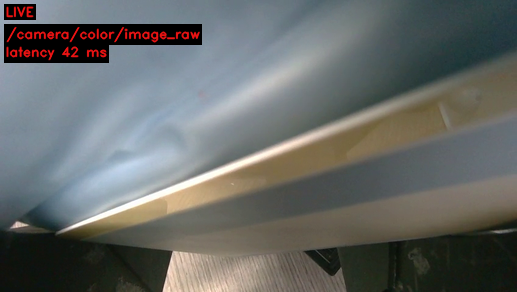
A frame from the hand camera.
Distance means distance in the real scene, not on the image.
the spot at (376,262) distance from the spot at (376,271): 0.004 m
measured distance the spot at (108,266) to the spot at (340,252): 0.096 m
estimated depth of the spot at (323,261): 0.140 m
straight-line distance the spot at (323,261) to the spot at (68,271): 0.116 m
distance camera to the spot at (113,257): 0.077 m
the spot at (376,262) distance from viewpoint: 0.085 m
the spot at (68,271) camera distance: 0.061 m
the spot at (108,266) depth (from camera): 0.075 m
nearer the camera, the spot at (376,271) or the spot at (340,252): the spot at (376,271)
